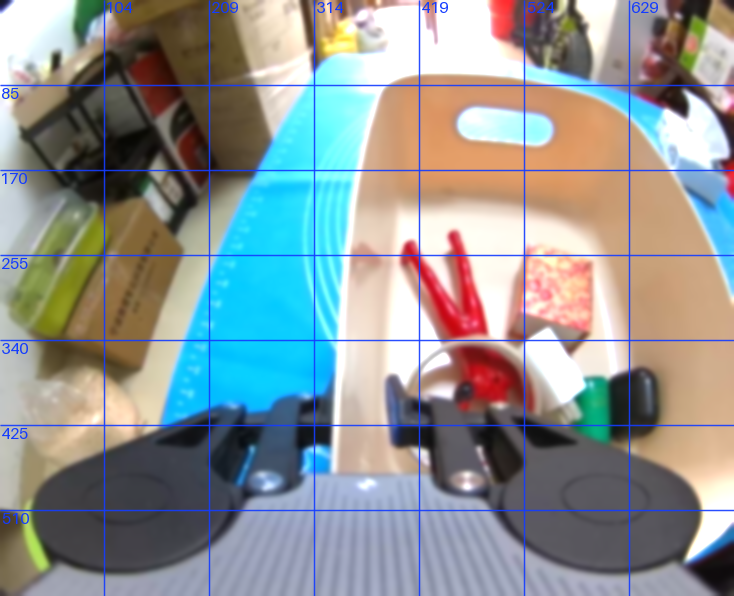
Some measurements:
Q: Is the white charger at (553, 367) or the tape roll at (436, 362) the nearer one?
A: the white charger
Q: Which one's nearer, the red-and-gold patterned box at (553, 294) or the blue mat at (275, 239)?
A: the red-and-gold patterned box
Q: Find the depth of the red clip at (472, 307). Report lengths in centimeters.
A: roughly 22.3 cm
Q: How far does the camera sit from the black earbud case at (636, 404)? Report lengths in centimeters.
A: roughly 16.0 cm
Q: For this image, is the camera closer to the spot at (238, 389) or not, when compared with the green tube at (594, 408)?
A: no
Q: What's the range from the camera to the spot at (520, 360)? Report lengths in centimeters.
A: roughly 18.3 cm
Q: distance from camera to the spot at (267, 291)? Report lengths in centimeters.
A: roughly 26.1 cm
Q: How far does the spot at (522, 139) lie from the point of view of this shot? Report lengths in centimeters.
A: roughly 33.3 cm
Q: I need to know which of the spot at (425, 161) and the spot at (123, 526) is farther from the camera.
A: the spot at (425, 161)
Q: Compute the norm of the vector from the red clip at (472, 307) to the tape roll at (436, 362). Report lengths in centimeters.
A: roughly 4.4 cm
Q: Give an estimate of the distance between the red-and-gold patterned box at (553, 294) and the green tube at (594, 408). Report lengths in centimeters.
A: roughly 8.1 cm
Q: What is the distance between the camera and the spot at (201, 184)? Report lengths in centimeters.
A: roughly 98.6 cm
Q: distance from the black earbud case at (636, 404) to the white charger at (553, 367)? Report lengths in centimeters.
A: roughly 6.7 cm
